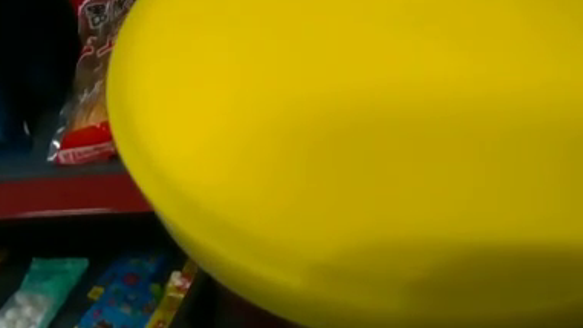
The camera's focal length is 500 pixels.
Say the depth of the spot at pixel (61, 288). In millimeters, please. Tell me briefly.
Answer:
The camera sees the spot at pixel (61, 288) at a depth of 980 mm.
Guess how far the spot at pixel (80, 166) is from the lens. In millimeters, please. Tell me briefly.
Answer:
In this image, the depth of the spot at pixel (80, 166) is roughly 553 mm.
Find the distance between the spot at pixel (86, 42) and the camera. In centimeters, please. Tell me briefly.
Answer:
In camera coordinates, the spot at pixel (86, 42) has a depth of 59.3 cm.
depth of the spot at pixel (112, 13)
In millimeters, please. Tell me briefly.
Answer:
The spot at pixel (112, 13) sits 586 mm from the camera.
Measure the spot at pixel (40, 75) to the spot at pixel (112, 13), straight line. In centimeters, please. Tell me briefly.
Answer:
The spot at pixel (40, 75) and the spot at pixel (112, 13) are 21.6 cm apart.
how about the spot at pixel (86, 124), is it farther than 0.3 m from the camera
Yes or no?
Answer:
Yes
